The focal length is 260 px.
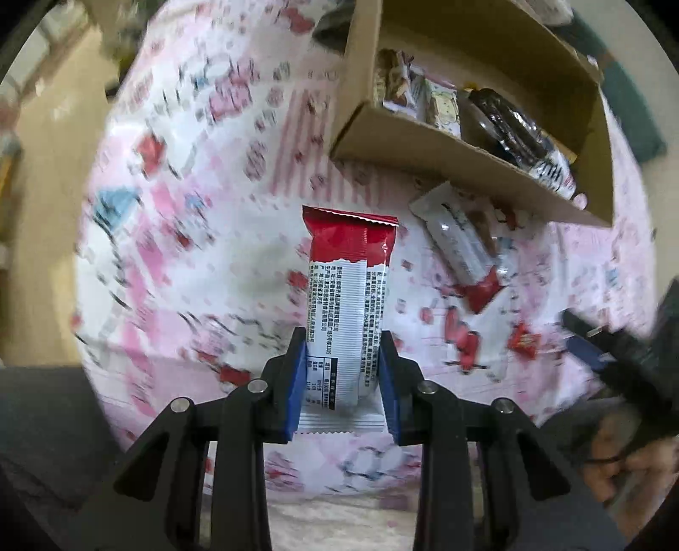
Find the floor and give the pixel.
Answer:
(43,170)

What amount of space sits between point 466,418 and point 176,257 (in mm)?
172

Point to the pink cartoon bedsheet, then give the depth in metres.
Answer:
(191, 237), 0.145 metres

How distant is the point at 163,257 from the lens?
0.459 feet

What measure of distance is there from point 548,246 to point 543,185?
0.440 feet

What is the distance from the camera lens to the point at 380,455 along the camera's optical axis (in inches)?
5.92

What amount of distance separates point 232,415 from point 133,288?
13.0cm

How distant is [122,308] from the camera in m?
0.13

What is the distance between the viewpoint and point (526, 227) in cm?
21.0

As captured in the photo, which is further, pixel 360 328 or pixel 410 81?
pixel 410 81

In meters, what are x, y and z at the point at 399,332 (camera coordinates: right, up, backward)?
(0.039, -0.041, -0.169)

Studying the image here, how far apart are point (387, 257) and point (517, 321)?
0.548ft

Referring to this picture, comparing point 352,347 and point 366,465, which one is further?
point 366,465

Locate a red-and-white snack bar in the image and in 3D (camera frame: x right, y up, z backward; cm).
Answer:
(347,293), at (0.3, -0.9, -10.9)

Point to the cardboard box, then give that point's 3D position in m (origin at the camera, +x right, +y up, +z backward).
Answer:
(429, 148), at (0.047, 0.065, -0.123)

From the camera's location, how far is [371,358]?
10.9 centimetres

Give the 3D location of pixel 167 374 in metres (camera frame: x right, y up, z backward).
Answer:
(-0.110, -0.065, -0.129)

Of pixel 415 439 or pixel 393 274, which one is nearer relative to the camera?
pixel 415 439

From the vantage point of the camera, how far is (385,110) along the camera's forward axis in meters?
0.09

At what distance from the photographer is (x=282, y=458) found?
0.14 metres

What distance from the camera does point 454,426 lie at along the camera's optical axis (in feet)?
0.19
